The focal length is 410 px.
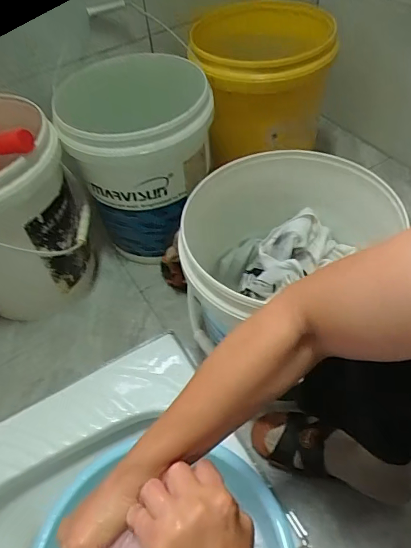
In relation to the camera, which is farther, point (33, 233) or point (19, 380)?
point (19, 380)

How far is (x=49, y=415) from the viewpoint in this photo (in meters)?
0.74

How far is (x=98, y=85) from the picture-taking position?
820 millimetres

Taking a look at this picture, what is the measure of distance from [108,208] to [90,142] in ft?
0.54

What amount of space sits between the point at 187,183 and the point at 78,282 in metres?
0.31

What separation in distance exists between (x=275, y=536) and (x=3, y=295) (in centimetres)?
64.4

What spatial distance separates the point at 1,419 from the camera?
29.12 inches

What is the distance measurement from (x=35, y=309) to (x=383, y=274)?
75.6cm

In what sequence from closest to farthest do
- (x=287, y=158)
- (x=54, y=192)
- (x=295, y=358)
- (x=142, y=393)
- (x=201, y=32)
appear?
1. (x=295, y=358)
2. (x=287, y=158)
3. (x=54, y=192)
4. (x=142, y=393)
5. (x=201, y=32)

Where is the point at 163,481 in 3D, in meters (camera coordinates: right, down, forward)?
(-0.035, 0.172, 0.342)

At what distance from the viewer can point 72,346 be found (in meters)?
0.82

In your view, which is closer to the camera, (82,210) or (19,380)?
(19,380)

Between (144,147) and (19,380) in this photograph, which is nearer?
(144,147)

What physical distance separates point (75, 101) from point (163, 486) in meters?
0.79

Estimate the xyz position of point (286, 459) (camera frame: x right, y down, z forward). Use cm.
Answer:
(12.7, 29.1, 64.6)

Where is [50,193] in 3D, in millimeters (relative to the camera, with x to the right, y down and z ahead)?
(-261, -135, 698)

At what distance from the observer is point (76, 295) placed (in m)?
0.86

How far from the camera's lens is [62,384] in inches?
30.52

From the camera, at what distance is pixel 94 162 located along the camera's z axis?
0.70m

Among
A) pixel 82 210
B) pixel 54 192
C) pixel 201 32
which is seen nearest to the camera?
pixel 54 192

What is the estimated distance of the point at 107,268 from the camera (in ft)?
3.05

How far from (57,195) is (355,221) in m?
0.50

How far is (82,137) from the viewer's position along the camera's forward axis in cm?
67.1
